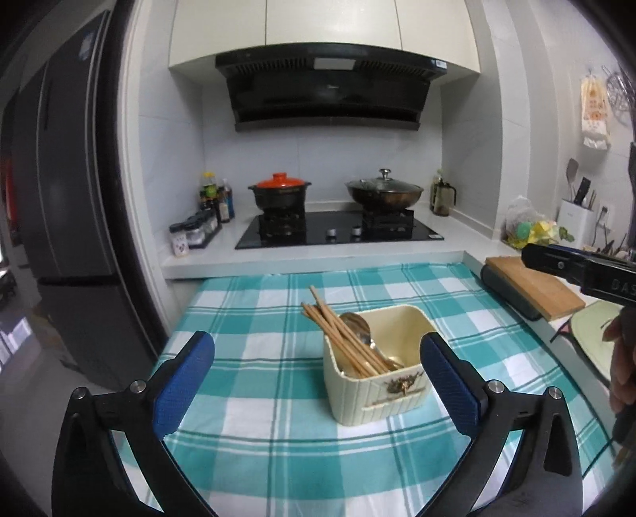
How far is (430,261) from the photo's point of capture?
2.424 ft

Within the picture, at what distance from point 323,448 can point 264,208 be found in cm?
81.1

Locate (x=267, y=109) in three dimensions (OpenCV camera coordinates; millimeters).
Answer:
(-212, -670, 908)

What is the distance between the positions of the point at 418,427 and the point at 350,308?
1.084 ft

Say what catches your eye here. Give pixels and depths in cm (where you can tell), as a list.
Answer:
- fridge [67, 198]
- metal spoon [357, 326]: 35.8 cm
- stove [338, 231]: 90.0 cm
- cream square holder [401, 391]: 27.7 cm
- wok [384, 193]: 81.5 cm
- teal checked cloth [258, 317]: 55.1 cm

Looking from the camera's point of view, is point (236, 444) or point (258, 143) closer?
point (236, 444)

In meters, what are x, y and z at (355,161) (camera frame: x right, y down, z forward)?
(0.200, -0.507, 1.141)

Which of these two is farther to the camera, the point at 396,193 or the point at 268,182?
the point at 268,182

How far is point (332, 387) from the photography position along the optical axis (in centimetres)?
30.8

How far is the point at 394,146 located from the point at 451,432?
3.991 feet

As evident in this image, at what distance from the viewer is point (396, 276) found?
0.69 metres

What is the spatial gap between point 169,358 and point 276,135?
1046mm

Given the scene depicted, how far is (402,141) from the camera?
43.17 inches

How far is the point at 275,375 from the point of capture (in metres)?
0.40

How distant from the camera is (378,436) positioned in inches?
11.14

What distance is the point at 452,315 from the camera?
52.0cm

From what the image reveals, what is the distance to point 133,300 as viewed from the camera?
2.185 feet

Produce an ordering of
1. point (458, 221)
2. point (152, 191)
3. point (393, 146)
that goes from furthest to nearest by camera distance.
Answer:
1. point (393, 146)
2. point (458, 221)
3. point (152, 191)
